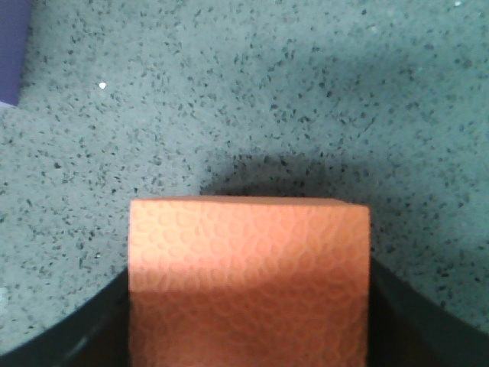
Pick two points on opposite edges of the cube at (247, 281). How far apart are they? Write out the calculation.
Actual size ≈ 5.8 cm
Edges: (128, 281), (369, 281)
Size in pixels = 369 - 128 = 241 px
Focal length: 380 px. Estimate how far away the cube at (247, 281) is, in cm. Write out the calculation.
Distance from the camera = focal length · actual size / size in pixels = 380 · 5.8 / 241 = 9.1 cm
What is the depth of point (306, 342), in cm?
8.6
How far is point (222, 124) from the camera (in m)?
0.167
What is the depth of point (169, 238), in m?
0.090
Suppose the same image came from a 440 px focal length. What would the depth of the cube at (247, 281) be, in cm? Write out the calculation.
Distance from the camera = focal length · actual size / size in pixels = 440 · 5.8 / 241 = 10.6 cm
